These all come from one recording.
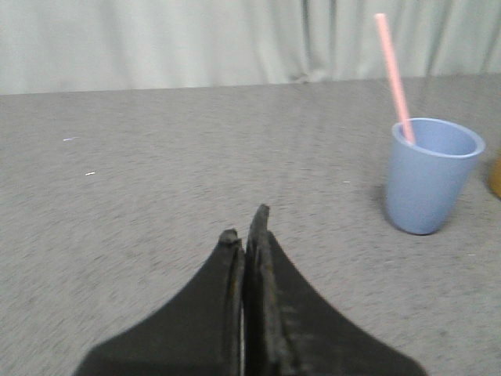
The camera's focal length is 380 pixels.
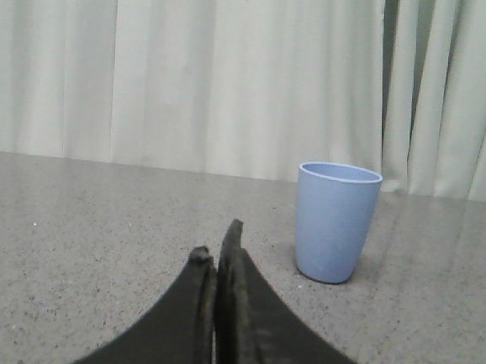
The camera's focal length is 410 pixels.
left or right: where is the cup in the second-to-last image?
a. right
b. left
a.
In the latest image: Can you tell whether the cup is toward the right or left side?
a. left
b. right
b.
